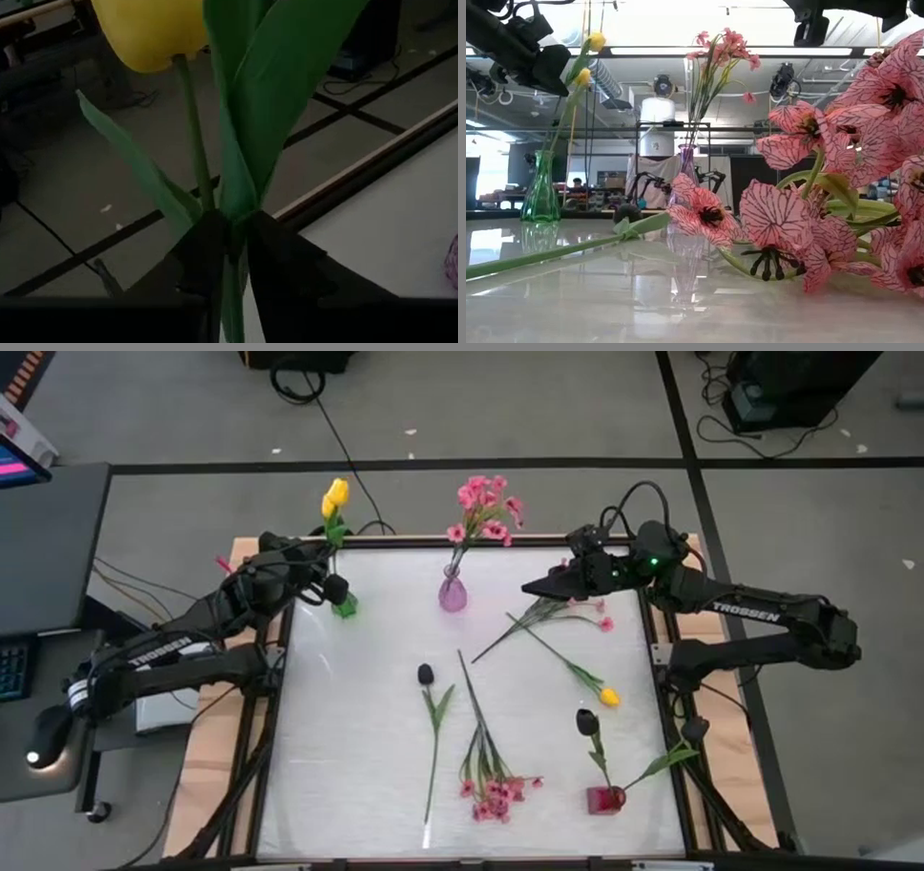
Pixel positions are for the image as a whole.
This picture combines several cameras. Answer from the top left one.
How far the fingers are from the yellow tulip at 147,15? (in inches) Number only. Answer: 3
